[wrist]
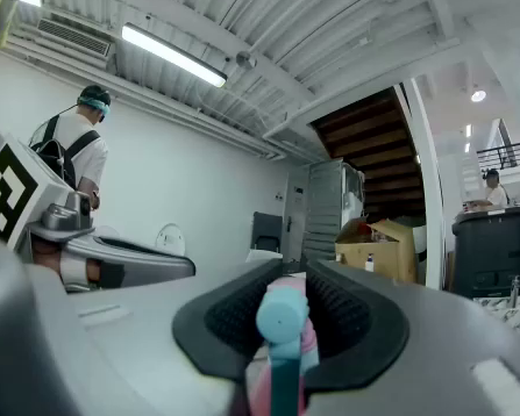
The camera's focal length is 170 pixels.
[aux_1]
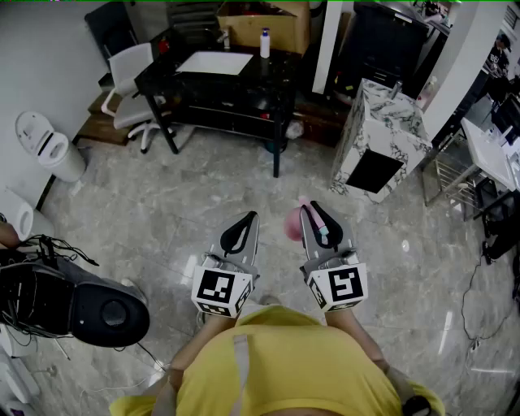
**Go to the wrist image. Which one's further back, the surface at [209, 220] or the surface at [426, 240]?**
the surface at [209, 220]

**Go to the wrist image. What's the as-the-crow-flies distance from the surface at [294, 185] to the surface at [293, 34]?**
2.89 m

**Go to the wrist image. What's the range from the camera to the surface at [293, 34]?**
1.14 m

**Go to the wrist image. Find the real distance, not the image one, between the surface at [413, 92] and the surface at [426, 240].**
1.58 m

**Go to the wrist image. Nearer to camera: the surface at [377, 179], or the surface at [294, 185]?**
the surface at [377, 179]

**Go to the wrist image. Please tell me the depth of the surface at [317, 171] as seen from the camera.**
1.98 m

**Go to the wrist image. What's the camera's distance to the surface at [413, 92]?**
1.00 m

